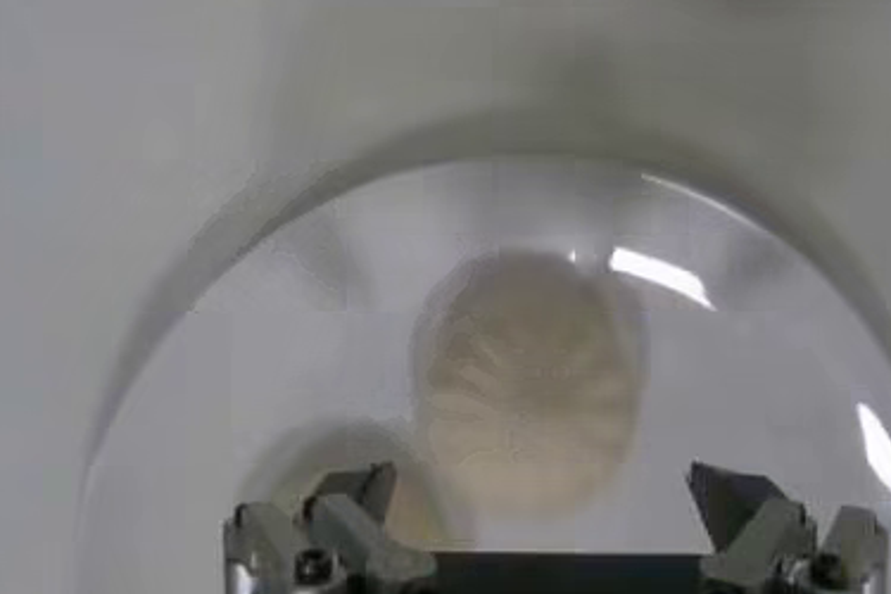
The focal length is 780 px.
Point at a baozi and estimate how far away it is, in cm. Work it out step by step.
Pixel: (528, 383)
Edge pixels: (518, 514), (536, 253)
Size in pixels = sqrt((536 - 518)**2 + (514 - 253)**2) = 262 px
Actual size ~ 9.8 cm
Distance = focal length * actual size / size in pixels = 780 * 9.8 / 262 = 29.2 cm
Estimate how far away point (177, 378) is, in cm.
25.9
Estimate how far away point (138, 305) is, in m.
0.278
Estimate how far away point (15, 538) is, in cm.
27.6
